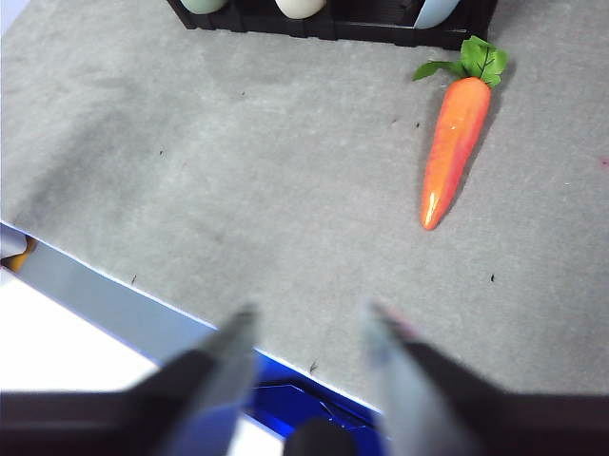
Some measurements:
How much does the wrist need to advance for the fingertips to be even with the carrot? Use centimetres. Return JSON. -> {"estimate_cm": 30.1}
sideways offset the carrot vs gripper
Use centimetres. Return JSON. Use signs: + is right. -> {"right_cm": 15.4}
